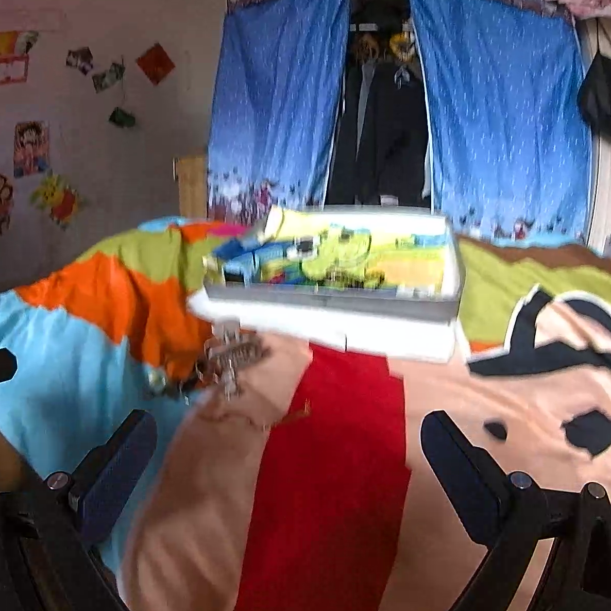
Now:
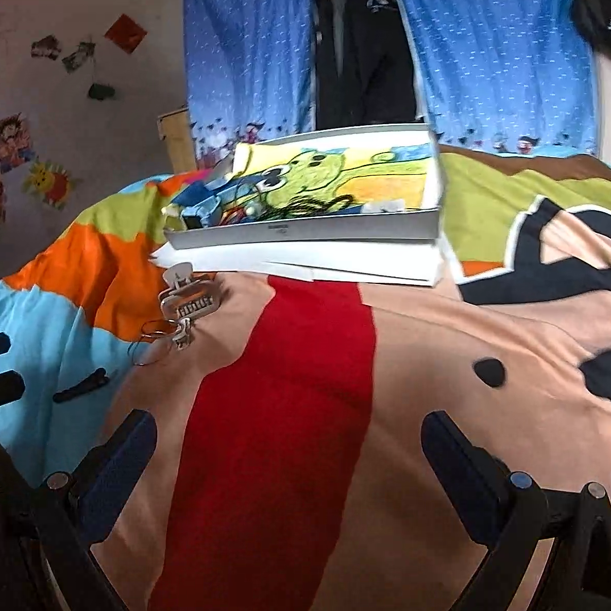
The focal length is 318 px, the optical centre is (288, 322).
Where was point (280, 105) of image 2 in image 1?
[297, 167]
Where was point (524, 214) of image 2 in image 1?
[522, 301]
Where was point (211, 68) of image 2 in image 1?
[237, 119]
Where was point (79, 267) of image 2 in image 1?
[107, 298]
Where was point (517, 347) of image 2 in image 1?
[513, 411]
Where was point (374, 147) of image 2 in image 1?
[398, 231]
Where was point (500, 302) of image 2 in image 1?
[499, 374]
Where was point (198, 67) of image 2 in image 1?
[224, 114]
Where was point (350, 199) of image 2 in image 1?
[381, 279]
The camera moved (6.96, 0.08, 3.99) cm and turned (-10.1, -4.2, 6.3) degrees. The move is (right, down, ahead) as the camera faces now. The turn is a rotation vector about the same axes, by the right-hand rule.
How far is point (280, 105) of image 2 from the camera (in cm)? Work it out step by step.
Same point in image 1: (297, 167)
Lens distortion: too large to triangulate
Depth ≈ 100.4 cm
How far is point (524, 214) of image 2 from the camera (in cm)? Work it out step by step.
Same point in image 1: (522, 301)
Lens distortion: too large to triangulate
Depth ≈ 27.4 cm
